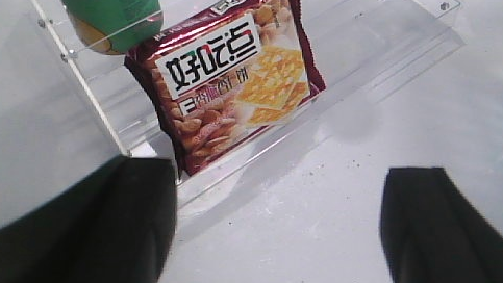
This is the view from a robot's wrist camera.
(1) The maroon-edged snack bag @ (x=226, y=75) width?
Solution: About 13.3 centimetres.
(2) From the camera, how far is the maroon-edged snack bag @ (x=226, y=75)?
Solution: The depth is 38.4 centimetres.
